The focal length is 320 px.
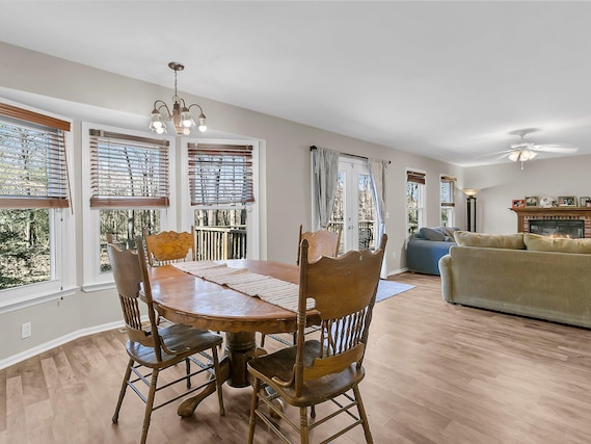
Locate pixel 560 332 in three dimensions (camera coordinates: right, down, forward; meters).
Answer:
(2.61, 1.08, 3.20)

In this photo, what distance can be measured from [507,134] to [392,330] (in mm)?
3895

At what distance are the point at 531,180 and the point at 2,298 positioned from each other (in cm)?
943

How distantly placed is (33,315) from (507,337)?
13.8 ft

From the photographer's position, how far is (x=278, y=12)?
1973 millimetres

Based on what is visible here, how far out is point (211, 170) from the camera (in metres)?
3.77

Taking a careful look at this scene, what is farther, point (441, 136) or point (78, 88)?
point (441, 136)

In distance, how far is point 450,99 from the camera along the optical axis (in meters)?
3.56

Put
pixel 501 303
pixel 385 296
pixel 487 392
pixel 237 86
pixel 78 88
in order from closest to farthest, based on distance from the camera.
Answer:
pixel 487 392
pixel 78 88
pixel 237 86
pixel 501 303
pixel 385 296

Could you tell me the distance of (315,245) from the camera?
2.85 m

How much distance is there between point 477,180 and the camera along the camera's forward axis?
27.4ft

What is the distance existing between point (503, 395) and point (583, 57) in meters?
2.67

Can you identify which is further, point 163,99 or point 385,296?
point 385,296

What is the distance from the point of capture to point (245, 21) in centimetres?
205

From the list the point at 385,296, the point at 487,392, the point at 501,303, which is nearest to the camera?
the point at 487,392

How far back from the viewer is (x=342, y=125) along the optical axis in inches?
178

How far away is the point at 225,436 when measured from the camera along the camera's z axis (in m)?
1.70

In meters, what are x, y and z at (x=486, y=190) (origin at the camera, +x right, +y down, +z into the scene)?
(4.83, -0.79, 8.20)

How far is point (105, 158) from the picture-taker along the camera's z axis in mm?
3129

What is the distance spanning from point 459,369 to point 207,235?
2.99 m

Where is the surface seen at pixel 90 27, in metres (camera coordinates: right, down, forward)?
(-1.37, -1.30, 2.11)

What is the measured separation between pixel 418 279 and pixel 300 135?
10.8 ft

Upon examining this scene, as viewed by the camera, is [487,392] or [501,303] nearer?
[487,392]
